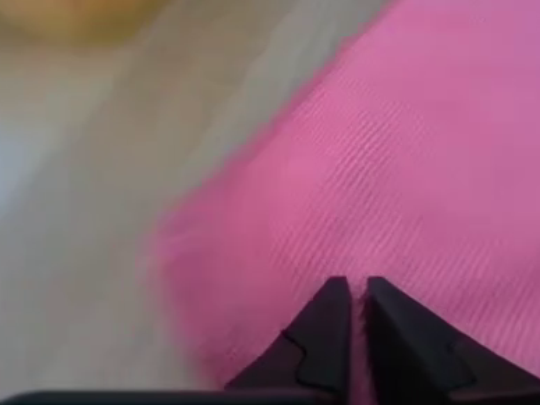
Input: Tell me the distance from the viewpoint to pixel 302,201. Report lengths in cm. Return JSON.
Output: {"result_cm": 13.5}
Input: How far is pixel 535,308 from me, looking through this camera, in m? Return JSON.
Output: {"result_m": 0.111}
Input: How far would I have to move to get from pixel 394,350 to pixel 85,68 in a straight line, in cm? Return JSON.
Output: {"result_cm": 17.3}
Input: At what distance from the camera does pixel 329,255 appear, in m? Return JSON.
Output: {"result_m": 0.124}
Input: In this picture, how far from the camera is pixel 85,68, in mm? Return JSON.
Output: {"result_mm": 195}
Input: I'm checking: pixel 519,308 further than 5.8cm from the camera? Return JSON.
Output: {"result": true}
